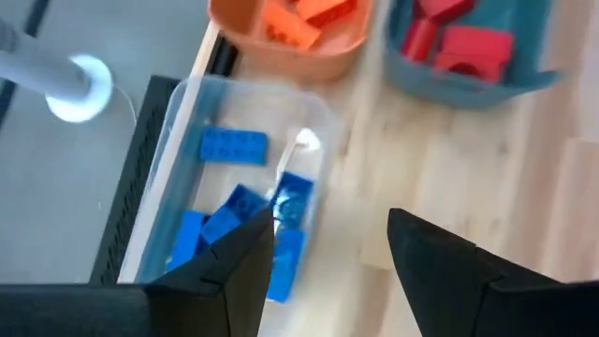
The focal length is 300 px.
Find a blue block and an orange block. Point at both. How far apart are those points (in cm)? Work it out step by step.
Blue block: at (231, 145), depth ≈ 30.3 cm
Orange block: at (290, 31), depth ≈ 30.3 cm
Difference in the image plane ≈ 12.9 cm
Depth difference = 30.3 - 30.3 = 0.0 cm
Total distance = √(difference in the image plane² + depth difference²) = √(12.9² + 0.0²) = 12.9 cm
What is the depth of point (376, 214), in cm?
30.4
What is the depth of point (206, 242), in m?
0.278
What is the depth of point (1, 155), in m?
1.311
